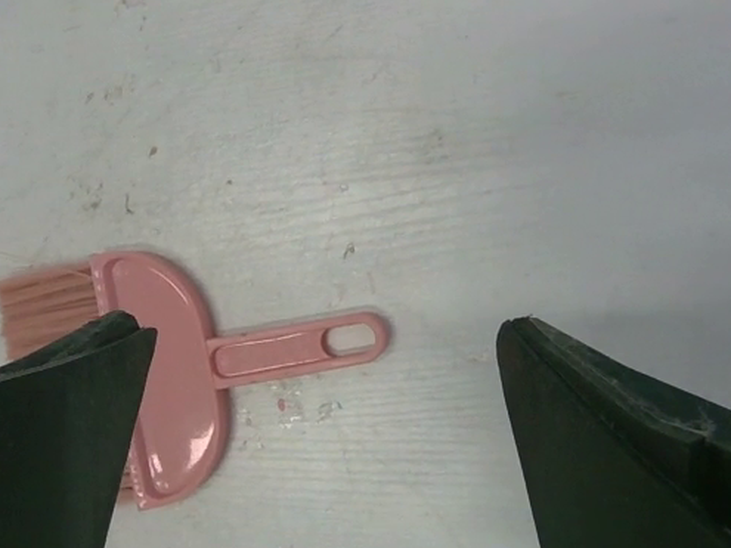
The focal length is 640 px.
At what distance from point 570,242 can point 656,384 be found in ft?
0.515

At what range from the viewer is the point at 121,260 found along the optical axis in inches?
11.80

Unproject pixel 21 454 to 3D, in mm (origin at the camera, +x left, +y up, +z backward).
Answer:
(48, -25, -87)

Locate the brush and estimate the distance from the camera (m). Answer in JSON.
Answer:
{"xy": [172, 398], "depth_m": 0.294}

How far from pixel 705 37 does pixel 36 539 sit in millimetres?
255

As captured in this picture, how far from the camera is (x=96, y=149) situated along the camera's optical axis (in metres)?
0.302

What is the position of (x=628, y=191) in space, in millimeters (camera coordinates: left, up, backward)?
(-98, 31, -243)

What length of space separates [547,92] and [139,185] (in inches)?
7.32

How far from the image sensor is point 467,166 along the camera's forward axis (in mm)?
258

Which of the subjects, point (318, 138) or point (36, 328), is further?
point (36, 328)

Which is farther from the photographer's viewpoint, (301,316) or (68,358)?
(301,316)

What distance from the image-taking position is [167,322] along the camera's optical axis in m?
0.293

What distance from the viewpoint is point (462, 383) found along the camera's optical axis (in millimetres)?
263

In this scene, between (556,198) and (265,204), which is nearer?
(556,198)

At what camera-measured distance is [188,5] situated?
0.285m

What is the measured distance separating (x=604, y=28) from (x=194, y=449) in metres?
0.247

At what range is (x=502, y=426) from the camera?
26.0 cm

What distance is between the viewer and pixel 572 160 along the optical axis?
0.248m
